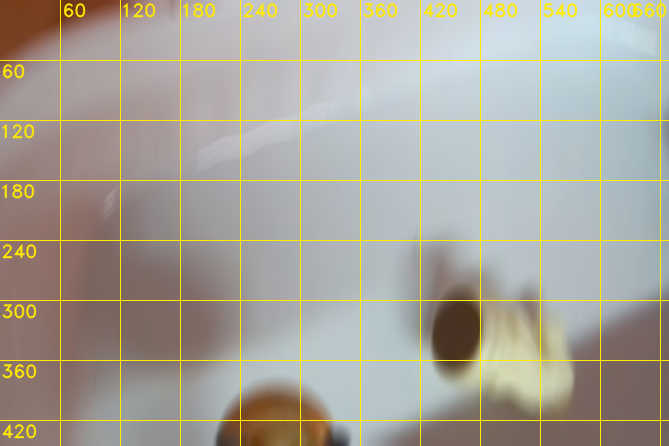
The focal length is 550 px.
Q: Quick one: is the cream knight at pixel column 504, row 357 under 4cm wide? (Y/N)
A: Y.
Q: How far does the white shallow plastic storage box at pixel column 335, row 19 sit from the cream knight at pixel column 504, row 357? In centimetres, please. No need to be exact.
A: 9
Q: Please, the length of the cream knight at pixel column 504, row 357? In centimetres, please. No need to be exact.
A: 4
